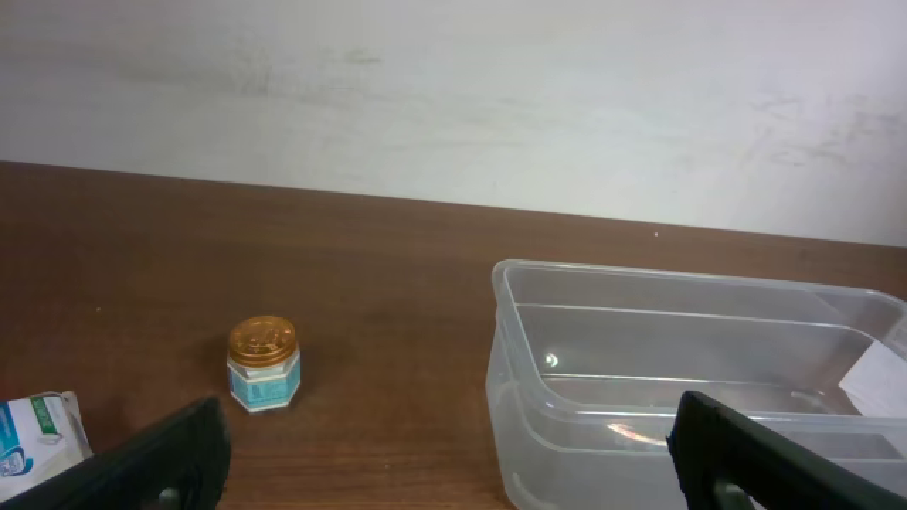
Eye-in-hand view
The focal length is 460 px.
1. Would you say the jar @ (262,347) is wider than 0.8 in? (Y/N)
Y
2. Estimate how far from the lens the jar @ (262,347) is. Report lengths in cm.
27.6
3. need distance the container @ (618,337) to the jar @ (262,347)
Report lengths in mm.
253
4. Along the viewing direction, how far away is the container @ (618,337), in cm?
35.2
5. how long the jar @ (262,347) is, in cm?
5.9
